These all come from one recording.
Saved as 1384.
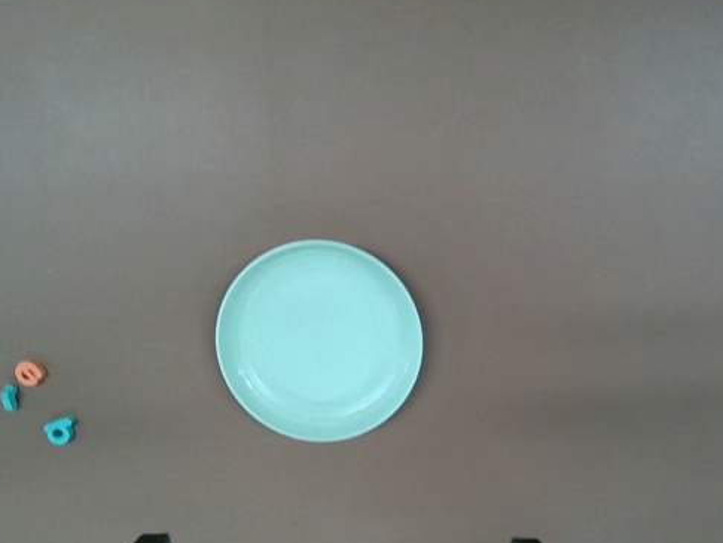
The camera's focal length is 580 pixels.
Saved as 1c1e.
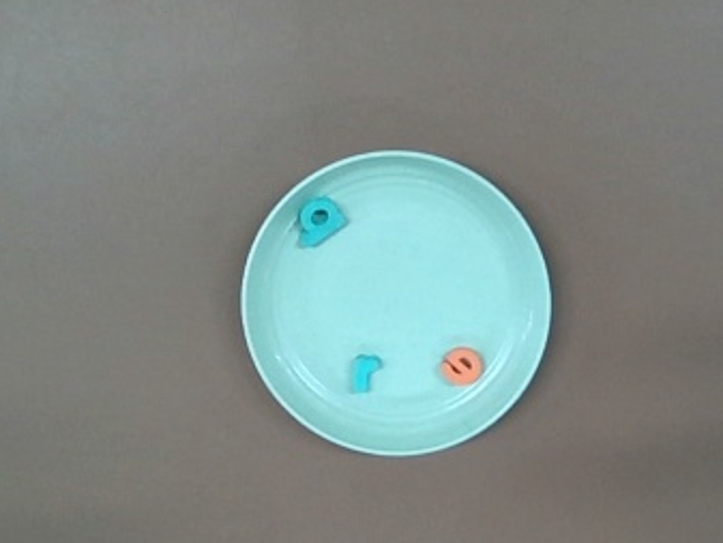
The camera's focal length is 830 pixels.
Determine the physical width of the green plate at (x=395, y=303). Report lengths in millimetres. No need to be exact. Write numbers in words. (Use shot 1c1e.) two hundred one millimetres
